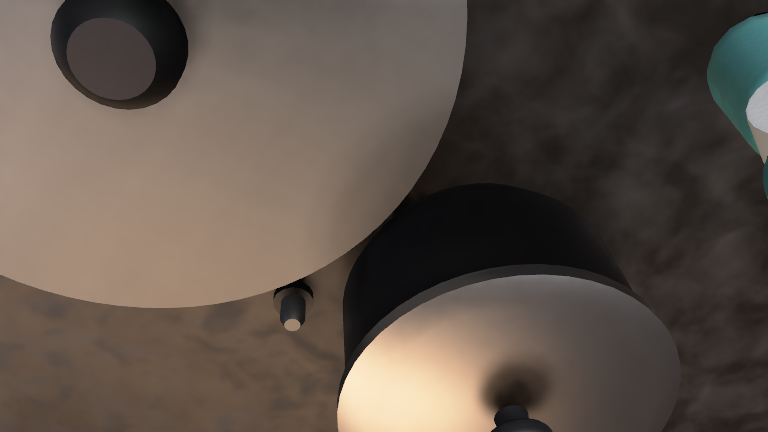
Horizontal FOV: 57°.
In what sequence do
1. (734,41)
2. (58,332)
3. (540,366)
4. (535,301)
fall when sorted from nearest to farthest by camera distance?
(734,41)
(535,301)
(540,366)
(58,332)

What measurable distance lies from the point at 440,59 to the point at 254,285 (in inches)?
6.40

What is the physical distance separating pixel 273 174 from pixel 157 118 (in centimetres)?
6.2

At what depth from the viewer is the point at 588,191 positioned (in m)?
0.435

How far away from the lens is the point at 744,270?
1.572 ft

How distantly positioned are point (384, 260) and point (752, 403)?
35.7 cm

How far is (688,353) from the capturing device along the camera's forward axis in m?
0.518

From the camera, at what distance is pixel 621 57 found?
38.9 centimetres

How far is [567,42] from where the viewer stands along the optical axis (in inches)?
15.02

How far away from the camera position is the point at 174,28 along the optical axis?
303 millimetres

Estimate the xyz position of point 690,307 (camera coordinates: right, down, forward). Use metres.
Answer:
(0.214, 0.064, 0.494)

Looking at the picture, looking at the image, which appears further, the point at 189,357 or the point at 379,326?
the point at 189,357

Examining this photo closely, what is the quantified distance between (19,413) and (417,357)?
326 mm

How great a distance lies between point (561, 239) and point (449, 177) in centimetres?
8.6

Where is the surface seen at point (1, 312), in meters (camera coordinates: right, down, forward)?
(-0.244, 0.062, 0.451)

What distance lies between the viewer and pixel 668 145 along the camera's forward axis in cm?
42.1

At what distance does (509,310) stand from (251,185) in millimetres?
143

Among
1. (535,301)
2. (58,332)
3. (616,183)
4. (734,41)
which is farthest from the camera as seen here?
(58,332)

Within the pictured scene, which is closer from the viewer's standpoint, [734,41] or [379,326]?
[734,41]

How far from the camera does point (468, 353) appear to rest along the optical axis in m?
0.340

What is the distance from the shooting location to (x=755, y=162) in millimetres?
432

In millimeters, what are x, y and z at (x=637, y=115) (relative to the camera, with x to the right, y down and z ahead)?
(146, -58, 409)

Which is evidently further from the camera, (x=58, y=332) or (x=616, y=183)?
(x=58, y=332)
